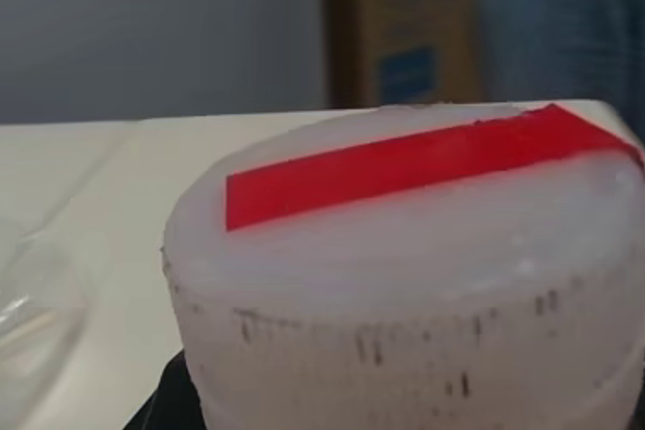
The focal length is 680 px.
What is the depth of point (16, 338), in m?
0.331
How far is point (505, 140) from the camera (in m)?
0.063
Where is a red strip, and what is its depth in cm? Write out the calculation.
Location: (415, 164)
Opposite edges: (226, 190), (620, 137)
Apparent size = √((620 - 226)² + (190 - 137)²) = 398 px
Real size ≈ 3.8 cm
Depth = focal length · real size / apparent size = 680 · 3.8 / 398 = 6.5 cm
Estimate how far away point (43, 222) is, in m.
0.439
